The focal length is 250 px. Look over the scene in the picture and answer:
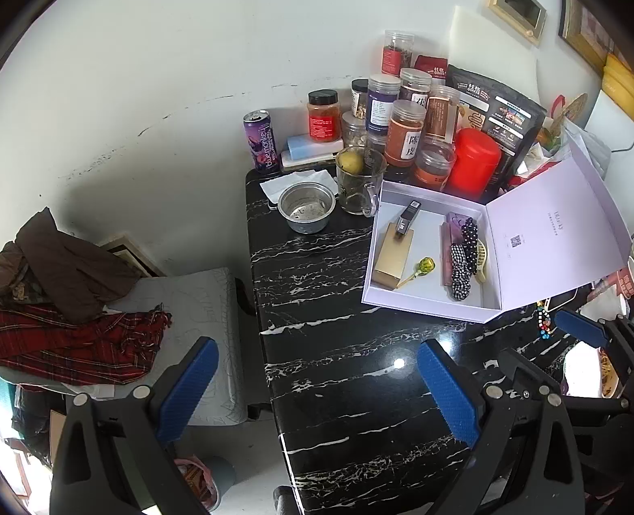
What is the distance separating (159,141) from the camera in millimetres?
432

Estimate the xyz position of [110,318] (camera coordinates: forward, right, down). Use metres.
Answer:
(0.538, -0.620, 0.176)

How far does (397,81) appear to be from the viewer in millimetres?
337

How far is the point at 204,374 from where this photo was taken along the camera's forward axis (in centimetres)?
9.3

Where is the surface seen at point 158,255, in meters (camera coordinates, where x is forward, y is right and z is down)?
(0.739, -0.551, -0.013)

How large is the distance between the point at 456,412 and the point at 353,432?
28.4 cm

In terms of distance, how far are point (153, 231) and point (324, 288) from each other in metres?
0.594

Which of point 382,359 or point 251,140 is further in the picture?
point 251,140

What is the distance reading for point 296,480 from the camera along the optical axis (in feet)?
0.796

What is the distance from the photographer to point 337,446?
27.0cm

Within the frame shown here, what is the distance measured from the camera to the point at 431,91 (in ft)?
1.127

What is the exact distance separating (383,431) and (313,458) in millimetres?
105

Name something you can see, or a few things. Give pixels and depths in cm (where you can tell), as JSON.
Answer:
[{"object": "can", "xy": [260, 141], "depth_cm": 46.5}, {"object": "open white box", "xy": [371, 273]}, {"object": "gold box", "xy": [393, 256], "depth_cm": 37.3}, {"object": "black marble table", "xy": [336, 358], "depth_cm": 33.7}, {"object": "steel bowl", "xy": [307, 208], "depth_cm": 47.8}, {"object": "red canister", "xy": [474, 163], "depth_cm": 38.4}]

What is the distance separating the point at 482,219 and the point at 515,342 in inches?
9.59

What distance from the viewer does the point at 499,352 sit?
316 millimetres

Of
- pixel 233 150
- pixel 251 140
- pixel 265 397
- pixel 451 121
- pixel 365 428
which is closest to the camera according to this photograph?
pixel 365 428

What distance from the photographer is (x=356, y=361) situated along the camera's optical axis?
0.333 m

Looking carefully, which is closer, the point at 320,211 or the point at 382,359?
the point at 382,359
